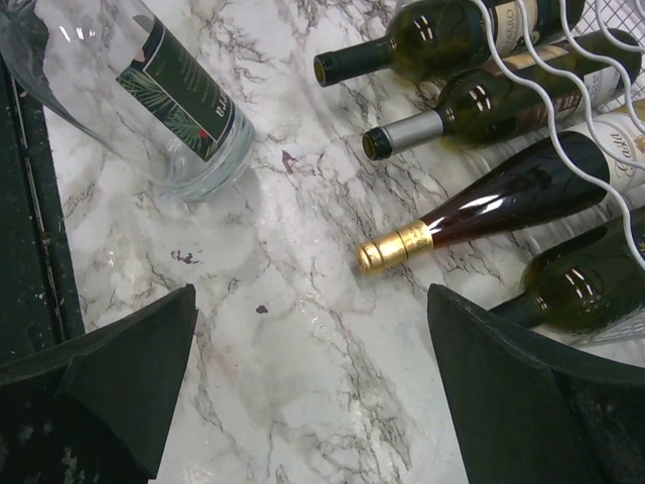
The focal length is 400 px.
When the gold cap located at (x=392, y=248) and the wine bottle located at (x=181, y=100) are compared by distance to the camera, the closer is the wine bottle.
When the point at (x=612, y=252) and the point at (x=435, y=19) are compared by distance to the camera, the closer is the point at (x=612, y=252).
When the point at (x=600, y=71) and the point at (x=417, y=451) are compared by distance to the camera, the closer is the point at (x=417, y=451).
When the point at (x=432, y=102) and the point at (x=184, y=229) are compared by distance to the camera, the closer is the point at (x=184, y=229).
